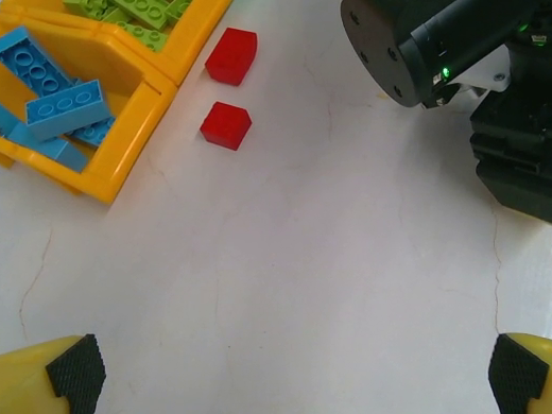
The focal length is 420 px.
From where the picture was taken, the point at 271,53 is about 399 mm away.
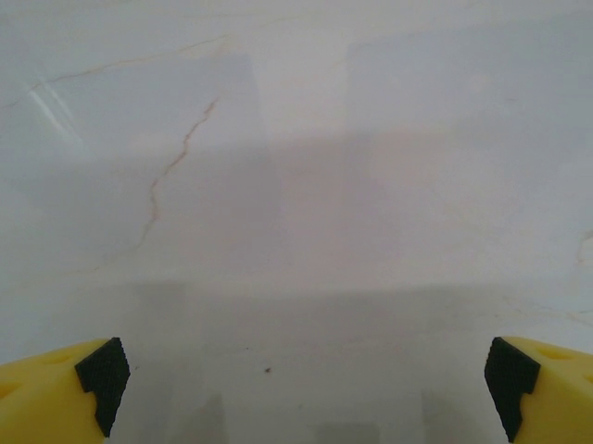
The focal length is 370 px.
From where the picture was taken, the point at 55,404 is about 70 mm away.
